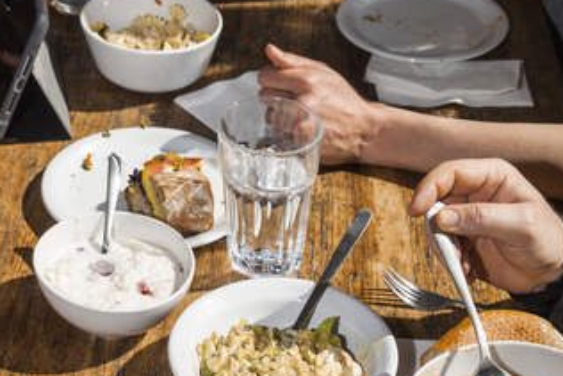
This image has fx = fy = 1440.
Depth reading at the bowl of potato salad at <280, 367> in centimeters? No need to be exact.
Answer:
Around 98 cm.
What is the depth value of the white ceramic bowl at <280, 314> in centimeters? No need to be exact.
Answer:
The white ceramic bowl at <280, 314> sits about 103 cm away.
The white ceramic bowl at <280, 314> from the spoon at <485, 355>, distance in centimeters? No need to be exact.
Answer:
Looks like 16 cm.
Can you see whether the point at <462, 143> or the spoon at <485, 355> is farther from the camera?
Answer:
The point at <462, 143>, it's more distant.
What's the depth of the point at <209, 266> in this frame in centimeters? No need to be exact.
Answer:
It's about 111 cm away.
